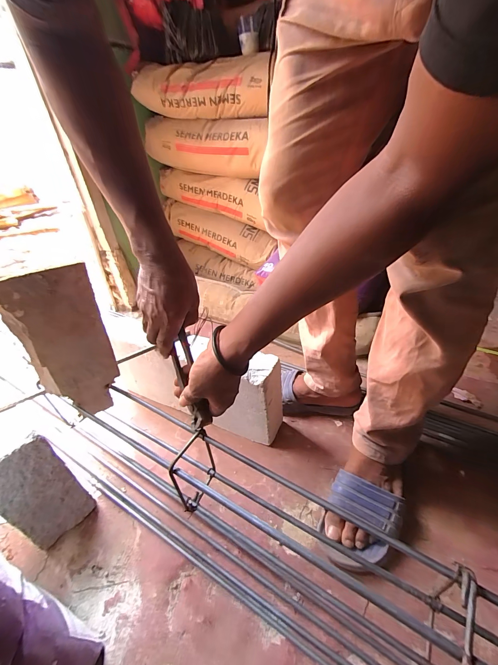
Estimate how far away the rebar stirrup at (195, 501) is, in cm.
40.1
